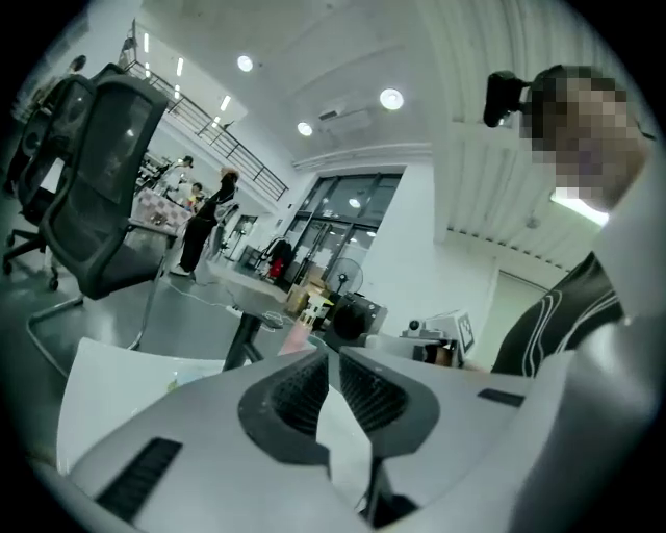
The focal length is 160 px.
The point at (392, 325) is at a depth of 2.61 metres.
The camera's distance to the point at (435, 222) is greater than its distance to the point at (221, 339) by 1.11 metres.
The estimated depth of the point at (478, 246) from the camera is 2.19 metres.
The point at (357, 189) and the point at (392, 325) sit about 4.12 metres from each other.
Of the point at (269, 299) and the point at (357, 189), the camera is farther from the point at (357, 189).
